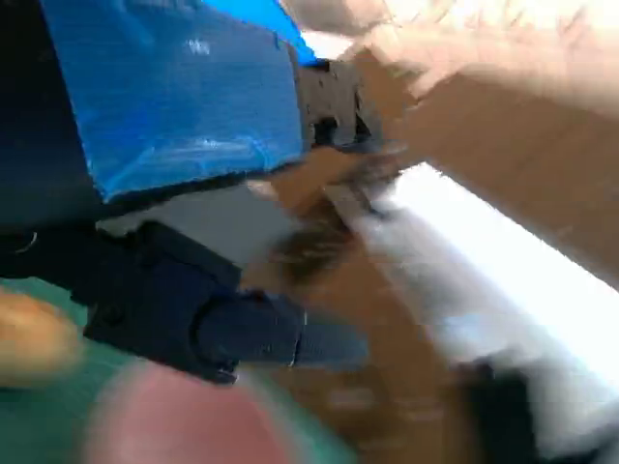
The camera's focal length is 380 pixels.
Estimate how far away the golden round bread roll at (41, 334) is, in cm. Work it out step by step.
Physical span ≈ 6.5 cm
Edge pixels: (41, 301), (41, 383)
Apparent span = 383 - 301 = 82 px
Depth = focal length * physical span / apparent span = 380 * 6.5 / 82 = 30.1 cm
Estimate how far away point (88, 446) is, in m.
0.306
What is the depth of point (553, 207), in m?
1.445
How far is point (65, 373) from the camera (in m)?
0.335
